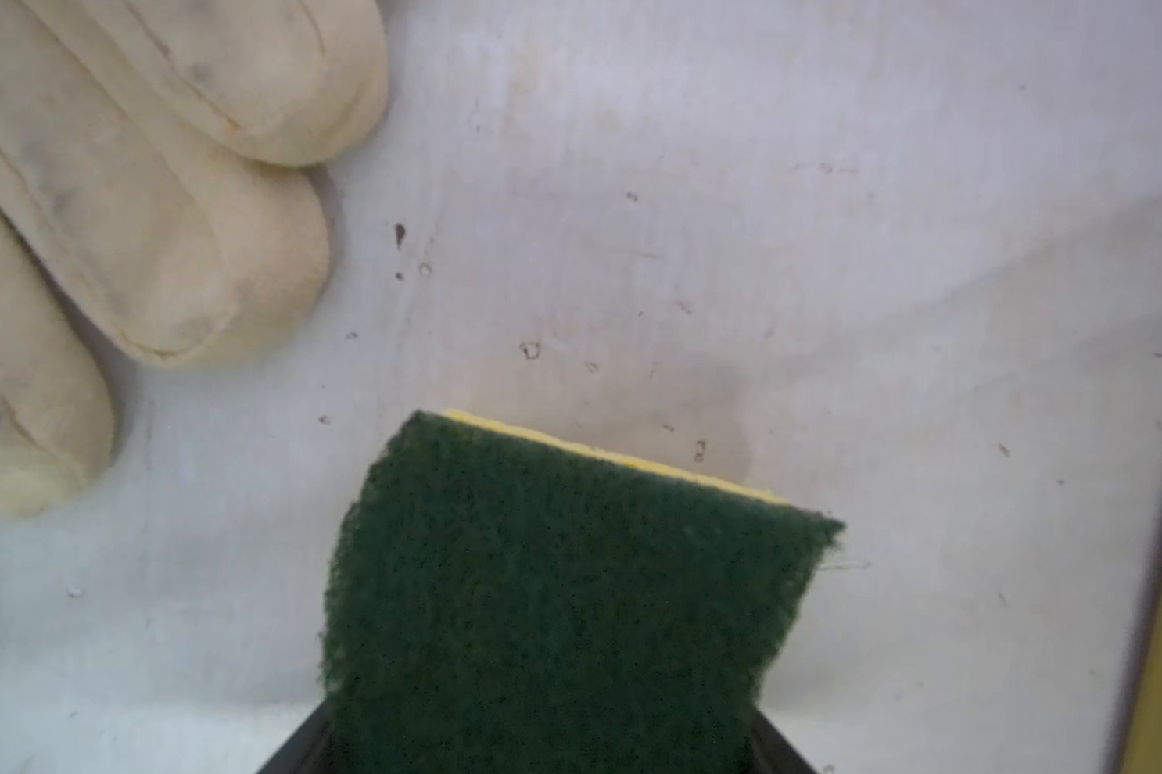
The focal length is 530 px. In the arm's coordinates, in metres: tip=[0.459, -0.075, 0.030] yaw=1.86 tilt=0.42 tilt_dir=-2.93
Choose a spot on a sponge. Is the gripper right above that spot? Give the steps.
Sponge: pixel (561, 600)
Where the gripper would land: (541, 726)
Gap right in the picture ≈ 0.002 m
Gap up in the picture ≈ 0.028 m
Picture right, in the arm's axes = (cos(yaw), sin(yaw)) = (cos(1.86), sin(1.86)) = (-0.285, 0.958)
Picture up, in the arm's axes = (-sin(yaw), cos(yaw)) = (-0.958, -0.285)
Move = gap right × picture right + gap up × picture up = 0.002 × (-0.285, 0.958) + 0.028 × (-0.958, -0.285) = (-0.027, -0.006) m
New position = tip + move = (0.459, -0.075) + (-0.027, -0.006) = (0.432, -0.081) m
Length of the move = √((-0.027)² + (-0.006)²) = 0.028 m
Lined up (within 0.02 m)? 0.028 ≥ 0.02, so no
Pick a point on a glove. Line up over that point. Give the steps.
Glove: pixel (77, 111)
Where the gripper would land: (541, 726)
Gap right in the picture ≈ -0.074 m
Gap up in the picture ≈ 0.097 m
Picture right, in the arm's axes = (cos(yaw), sin(yaw)) = (cos(1.86), sin(1.86)) = (-0.285, 0.958)
Picture up, in the arm's axes = (-sin(yaw), cos(yaw)) = (-0.958, -0.285)
Move = gap right × picture right + gap up × picture up = -0.074 × (-0.285, 0.958) + 0.097 × (-0.958, -0.285) = (-0.072, -0.099) m
New position = tip + move = (0.459, -0.075) + (-0.072, -0.099) = (0.387, -0.174) m
Length of the move = √((-0.072)² + (-0.099)²) = 0.122 m
Already lined up (within 0.02 m)? 0.122 ≥ 0.02, so no
